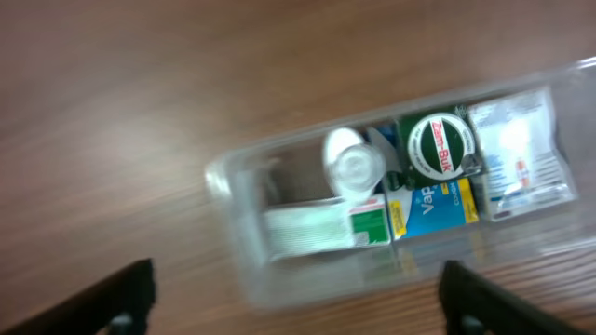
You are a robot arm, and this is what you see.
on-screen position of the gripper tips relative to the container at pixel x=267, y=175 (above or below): Below.
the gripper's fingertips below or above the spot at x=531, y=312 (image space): Above.
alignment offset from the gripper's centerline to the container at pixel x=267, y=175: Left 3 cm, down 9 cm.
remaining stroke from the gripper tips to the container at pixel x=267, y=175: 24 cm.
